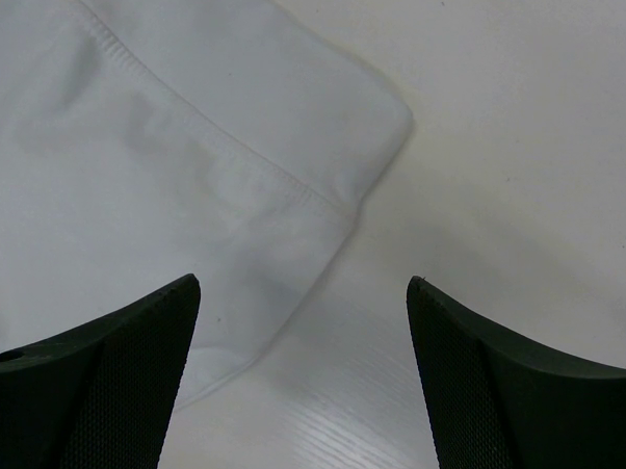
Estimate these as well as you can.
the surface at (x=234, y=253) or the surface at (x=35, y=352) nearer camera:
The surface at (x=35, y=352).
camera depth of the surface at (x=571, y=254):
237mm.
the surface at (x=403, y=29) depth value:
216mm.
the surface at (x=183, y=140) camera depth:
216mm.
